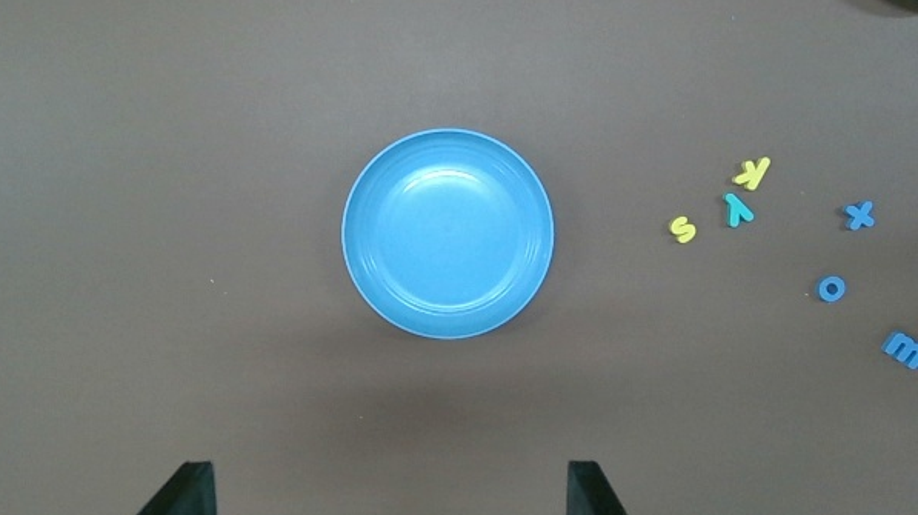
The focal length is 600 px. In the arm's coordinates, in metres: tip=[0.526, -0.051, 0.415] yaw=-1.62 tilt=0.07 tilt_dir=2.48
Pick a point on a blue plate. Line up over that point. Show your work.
Blue plate: pixel (446, 232)
Spot straight below the gripper: (437, 253)
Error right in the picture ≈ 0.009 m
Error up in the picture ≈ 0.019 m
Picture right, in the arm's axes = (cos(yaw), sin(yaw)) = (cos(-1.62), sin(-1.62)) = (-0.049, -0.999)
Picture up, in the arm's axes = (-sin(yaw), cos(yaw)) = (0.999, -0.049)
Move = error right · picture right + error up · picture up = 0.009 · (-0.049, -0.999) + 0.019 · (0.999, -0.049) = (0.019, -0.010) m
Goal = tip + move = (0.526, -0.051) + (0.019, -0.010) = (0.545, -0.061) m
Length of the move = √(0.019² + (-0.010)²) = 0.021 m
Lined up before moving (within 0.02 m)? 0.021 ≥ 0.02, so no
